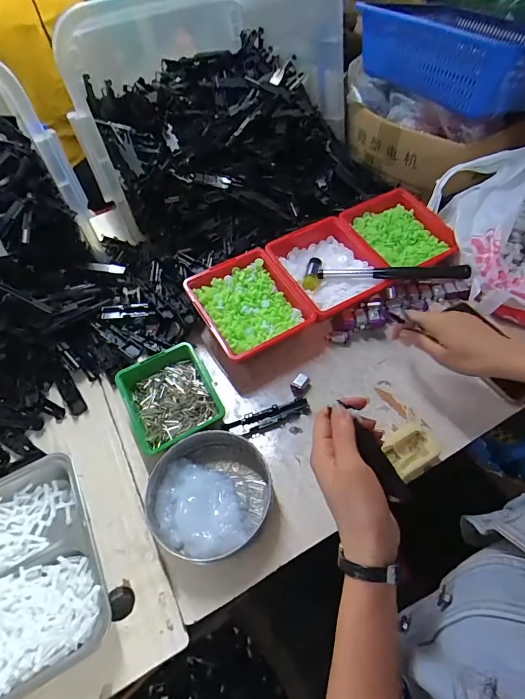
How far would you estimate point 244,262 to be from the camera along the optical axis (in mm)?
631

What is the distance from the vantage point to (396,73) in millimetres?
711

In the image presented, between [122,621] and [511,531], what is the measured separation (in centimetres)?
38.0

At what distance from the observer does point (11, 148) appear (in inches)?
25.79

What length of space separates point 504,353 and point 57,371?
597mm

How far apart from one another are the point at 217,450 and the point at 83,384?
24.3cm

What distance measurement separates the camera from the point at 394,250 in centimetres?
66.1

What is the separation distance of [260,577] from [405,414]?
265mm

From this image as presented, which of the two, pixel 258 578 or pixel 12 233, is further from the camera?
pixel 12 233

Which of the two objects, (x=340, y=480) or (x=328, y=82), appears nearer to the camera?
(x=340, y=480)

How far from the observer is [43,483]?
1.578ft

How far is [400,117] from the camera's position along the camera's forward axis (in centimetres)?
71.9

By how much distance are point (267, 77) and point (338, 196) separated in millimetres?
333

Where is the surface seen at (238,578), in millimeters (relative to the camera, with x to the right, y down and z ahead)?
(-26, 245, 418)

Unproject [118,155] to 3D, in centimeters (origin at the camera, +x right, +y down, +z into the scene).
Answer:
(-26.6, -35.9, 71.9)

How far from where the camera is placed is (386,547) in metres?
0.293

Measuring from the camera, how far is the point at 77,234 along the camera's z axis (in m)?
0.641

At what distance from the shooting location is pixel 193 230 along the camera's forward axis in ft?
2.322

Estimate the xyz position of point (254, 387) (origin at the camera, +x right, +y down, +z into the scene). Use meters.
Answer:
(-0.012, 0.055, 0.566)

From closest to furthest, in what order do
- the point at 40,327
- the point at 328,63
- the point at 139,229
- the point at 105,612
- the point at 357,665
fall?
the point at 357,665
the point at 105,612
the point at 40,327
the point at 139,229
the point at 328,63

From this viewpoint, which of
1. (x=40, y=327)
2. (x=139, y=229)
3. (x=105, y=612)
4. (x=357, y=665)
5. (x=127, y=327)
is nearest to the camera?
(x=357, y=665)

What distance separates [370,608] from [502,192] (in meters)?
0.637

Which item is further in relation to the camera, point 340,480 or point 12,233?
point 12,233
